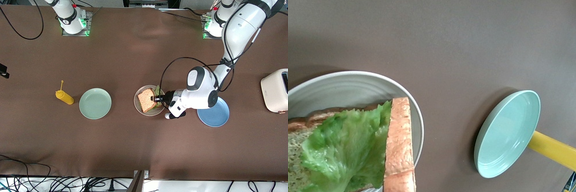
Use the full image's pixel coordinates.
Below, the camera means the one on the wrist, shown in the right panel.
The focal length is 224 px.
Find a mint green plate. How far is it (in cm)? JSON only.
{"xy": [506, 135], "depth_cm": 49.3}
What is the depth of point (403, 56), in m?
0.260
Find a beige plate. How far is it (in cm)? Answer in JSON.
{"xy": [344, 83], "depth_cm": 21.4}
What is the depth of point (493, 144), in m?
0.472
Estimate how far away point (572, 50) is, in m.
0.513
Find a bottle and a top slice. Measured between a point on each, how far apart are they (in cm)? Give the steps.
Bottle: pixel (561, 152), depth ≈ 51.2 cm
Top slice: pixel (399, 167), depth ≈ 13.8 cm
Gap in the image plane ≈ 34.7 cm
Depth gap = 51.2 − 13.8 = 37.4 cm
Straight-line distance = √(gap in the image plane² + depth gap²) = √(34.7² + 37.4²) = 51.0 cm
